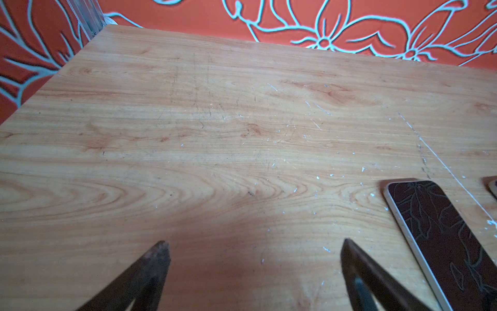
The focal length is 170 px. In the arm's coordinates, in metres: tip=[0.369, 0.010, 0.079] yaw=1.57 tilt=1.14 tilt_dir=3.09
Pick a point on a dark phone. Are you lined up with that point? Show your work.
Dark phone: pixel (459, 269)
Going straight down, the gripper lands at: (243, 267)
Gap right in the picture: about 0.195 m
Gap up in the picture: about -0.003 m
Picture right, in the arm's axes = (cos(yaw), sin(yaw)) = (cos(1.57), sin(1.57)) = (0.001, 1.000)
Picture up, in the arm's axes = (-sin(yaw), cos(yaw)) = (-1.000, 0.001)
Move = gap right * picture right + gap up * picture up = 0.195 * (0.001, 1.000) + (-0.003) * (-1.000, 0.001) = (0.003, 0.195) m
Target = tip + move = (0.369, 0.010) + (0.003, 0.195) = (0.372, 0.205) m
Length of the move = sqrt(0.003^2 + 0.195^2) = 0.195 m
Lined up (within 0.02 m)? 0.195 >= 0.02, so no
